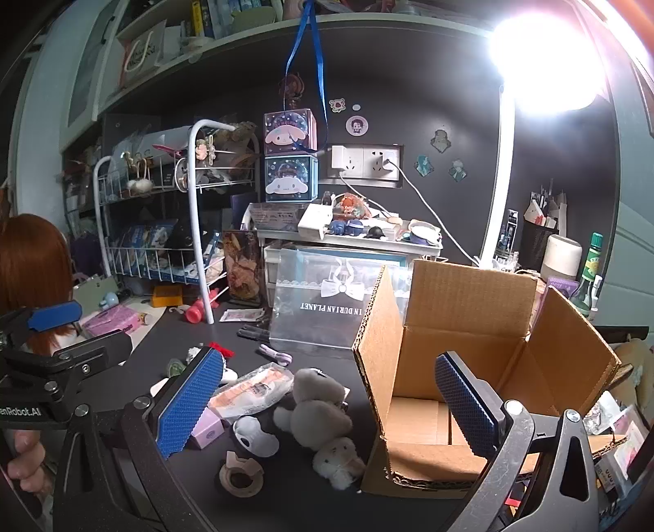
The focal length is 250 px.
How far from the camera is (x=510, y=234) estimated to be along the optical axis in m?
0.441

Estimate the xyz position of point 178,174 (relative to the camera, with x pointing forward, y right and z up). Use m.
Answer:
(0.317, -0.230, 0.162)

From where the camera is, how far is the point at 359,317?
37.5 cm

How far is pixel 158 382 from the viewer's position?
0.855 ft

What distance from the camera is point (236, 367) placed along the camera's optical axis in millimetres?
340

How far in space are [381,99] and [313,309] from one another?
477 millimetres

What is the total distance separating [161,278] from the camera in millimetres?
434

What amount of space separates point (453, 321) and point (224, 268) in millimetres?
438

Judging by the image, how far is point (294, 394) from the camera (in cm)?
26.1

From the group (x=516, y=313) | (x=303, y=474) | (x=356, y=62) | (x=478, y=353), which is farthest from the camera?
(x=356, y=62)

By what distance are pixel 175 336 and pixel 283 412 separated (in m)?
0.272

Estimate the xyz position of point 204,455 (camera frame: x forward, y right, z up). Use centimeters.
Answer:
(19.8, -13.1, -19.1)

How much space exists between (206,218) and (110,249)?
0.950 feet

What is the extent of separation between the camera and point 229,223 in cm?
62.9

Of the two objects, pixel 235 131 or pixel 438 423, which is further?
pixel 235 131

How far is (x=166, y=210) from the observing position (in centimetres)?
65.1

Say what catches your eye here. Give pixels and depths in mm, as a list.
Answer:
- dark table [311, 491]: 175 mm
- tape roll [239, 477]: 182 mm
- open cardboard box [492, 348]: 233 mm
- peach sachet [254, 393]: 272 mm
- grey-white plush toy [323, 422]: 216 mm

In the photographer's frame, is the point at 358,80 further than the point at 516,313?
Yes
